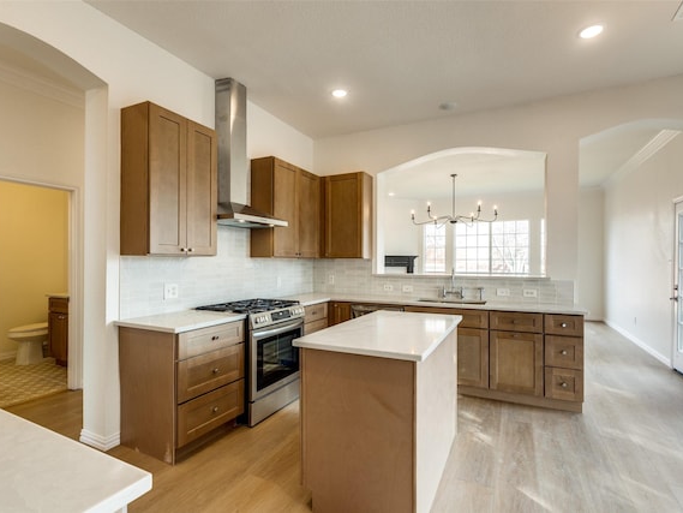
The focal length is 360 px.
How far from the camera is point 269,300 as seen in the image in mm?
3647

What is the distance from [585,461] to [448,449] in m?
0.90

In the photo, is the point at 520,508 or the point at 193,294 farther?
the point at 193,294

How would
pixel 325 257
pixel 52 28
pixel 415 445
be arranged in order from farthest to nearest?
pixel 325 257 → pixel 52 28 → pixel 415 445

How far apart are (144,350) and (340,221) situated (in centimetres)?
258

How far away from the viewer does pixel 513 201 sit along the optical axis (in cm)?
843

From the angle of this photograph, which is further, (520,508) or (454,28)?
(454,28)

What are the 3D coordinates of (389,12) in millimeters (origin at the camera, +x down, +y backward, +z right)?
(-1636, -2410, 325)

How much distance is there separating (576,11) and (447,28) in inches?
32.7

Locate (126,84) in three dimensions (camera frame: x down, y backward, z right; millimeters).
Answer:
(-1244, -2651, -1554)

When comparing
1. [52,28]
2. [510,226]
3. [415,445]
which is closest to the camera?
[415,445]

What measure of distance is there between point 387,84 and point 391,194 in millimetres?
5102

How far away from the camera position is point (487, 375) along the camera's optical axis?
338 centimetres

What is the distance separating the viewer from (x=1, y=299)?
4804mm

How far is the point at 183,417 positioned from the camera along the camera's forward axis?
2385mm

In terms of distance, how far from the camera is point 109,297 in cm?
254

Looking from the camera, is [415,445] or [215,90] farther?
[215,90]

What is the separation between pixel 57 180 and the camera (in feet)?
11.7

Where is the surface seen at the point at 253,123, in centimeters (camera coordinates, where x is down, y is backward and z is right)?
(-143, -389, -94)

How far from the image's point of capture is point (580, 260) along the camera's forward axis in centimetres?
774

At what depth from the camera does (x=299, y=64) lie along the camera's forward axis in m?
3.07

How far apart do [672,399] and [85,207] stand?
5.26 m

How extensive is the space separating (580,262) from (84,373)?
8748 millimetres
